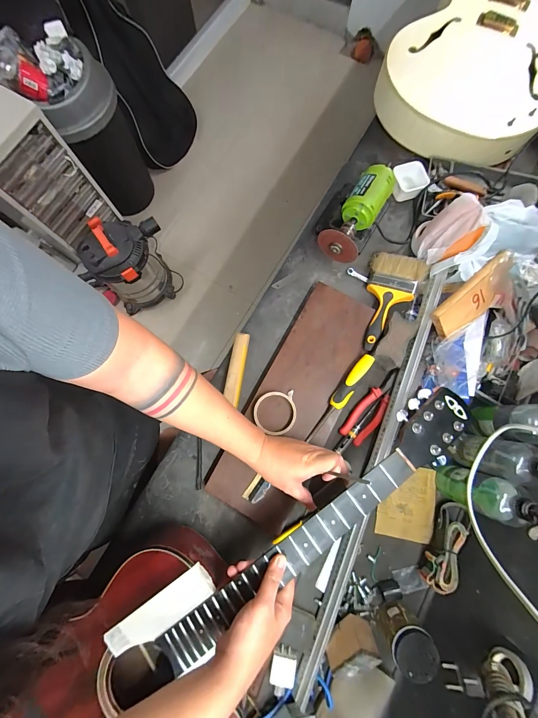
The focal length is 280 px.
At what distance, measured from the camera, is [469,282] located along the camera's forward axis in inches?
22.23

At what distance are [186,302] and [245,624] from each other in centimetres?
140.0

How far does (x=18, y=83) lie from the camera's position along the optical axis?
1.024m

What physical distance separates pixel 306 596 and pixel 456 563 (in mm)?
283

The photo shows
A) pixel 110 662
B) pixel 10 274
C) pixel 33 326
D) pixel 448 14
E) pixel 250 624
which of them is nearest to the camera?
pixel 10 274

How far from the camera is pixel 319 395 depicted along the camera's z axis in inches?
23.65

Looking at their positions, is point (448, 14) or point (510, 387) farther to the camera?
point (448, 14)

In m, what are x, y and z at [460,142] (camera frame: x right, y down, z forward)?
(0.457, -0.515, 0.672)

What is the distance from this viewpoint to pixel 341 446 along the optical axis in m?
0.584

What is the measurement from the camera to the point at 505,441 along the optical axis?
1.584 ft

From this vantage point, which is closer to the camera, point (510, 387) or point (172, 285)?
point (510, 387)

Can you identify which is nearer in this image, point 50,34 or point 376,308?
point 376,308

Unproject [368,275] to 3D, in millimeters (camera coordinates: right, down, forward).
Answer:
(235, -197, 671)

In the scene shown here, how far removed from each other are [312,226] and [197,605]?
77.5cm

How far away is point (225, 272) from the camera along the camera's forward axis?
1.580 metres

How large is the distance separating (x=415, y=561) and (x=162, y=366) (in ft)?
1.984

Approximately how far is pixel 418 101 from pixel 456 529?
1032mm

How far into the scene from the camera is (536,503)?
393 millimetres

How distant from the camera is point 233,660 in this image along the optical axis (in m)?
0.338

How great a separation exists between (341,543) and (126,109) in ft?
6.501

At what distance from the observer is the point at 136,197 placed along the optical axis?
5.272ft

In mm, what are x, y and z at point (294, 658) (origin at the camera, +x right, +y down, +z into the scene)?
(47, 544, 513)

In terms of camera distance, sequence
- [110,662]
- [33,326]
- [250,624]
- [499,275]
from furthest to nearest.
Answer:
1. [499,275]
2. [110,662]
3. [250,624]
4. [33,326]
